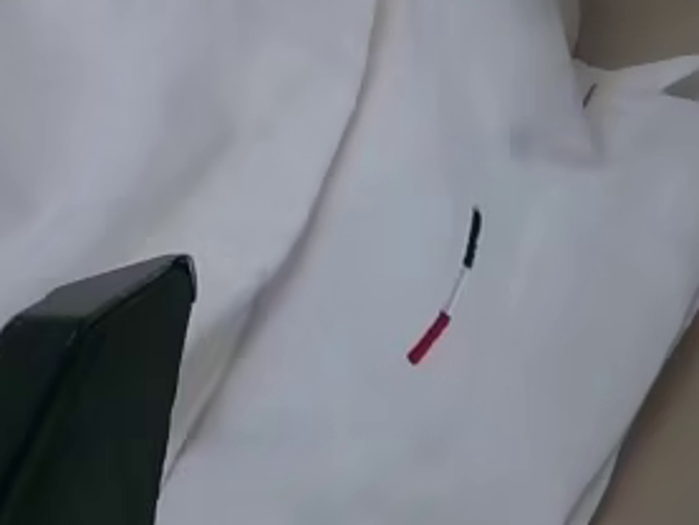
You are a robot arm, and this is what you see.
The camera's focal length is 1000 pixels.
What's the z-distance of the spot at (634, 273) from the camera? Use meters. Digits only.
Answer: 0.187
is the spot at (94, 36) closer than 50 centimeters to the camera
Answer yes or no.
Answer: yes
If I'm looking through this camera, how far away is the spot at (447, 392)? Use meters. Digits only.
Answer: 0.190
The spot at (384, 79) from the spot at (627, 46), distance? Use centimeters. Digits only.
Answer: 5.6
